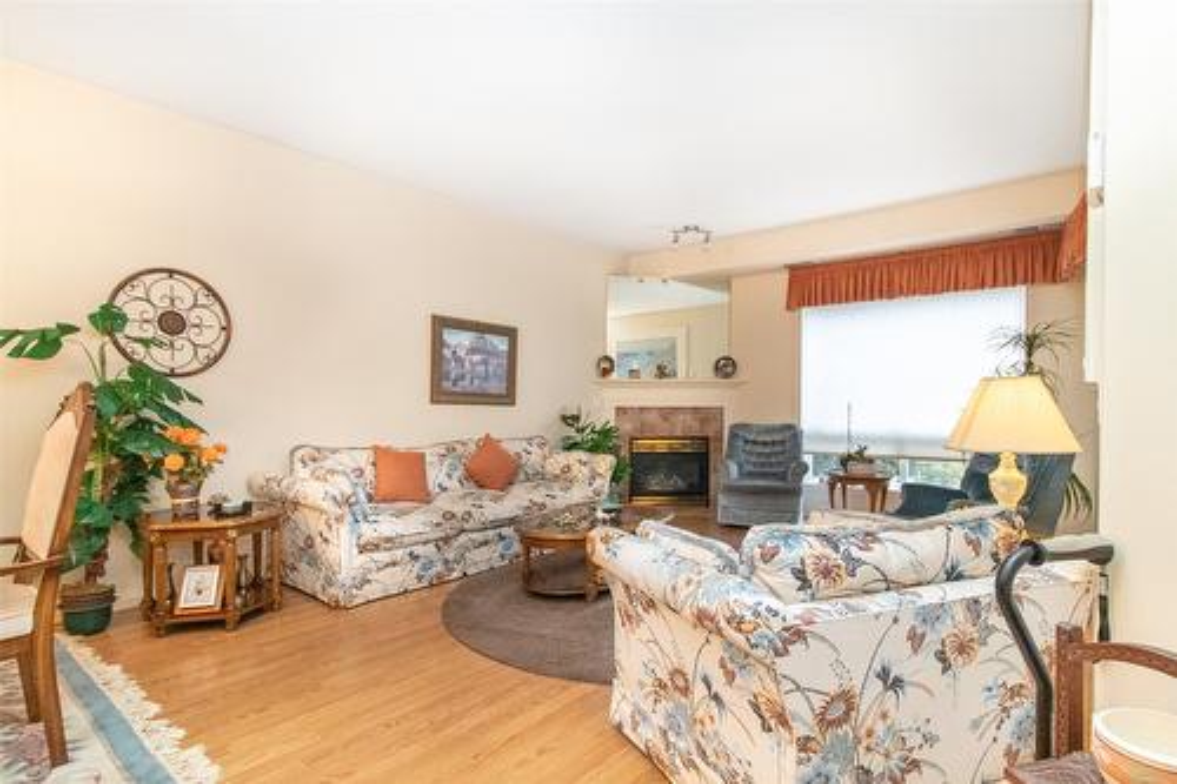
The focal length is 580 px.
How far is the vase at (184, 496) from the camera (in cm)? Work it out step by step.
Opposite edges: (183, 478), (183, 520)
Real span ≈ 20.8 cm
Span in pixels = 520 - 478 = 42 px
Depth = focal length * real span / span in pixels = 580 * 20.8 / 42 = 287.2 cm
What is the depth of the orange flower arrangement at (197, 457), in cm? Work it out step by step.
Opposite edges: (164, 454), (226, 454)
Real span ≈ 31.4 cm
Span in pixels = 226 - 164 = 62 px
Depth = focal length * real span / span in pixels = 580 * 31.4 / 62 = 293.7 cm
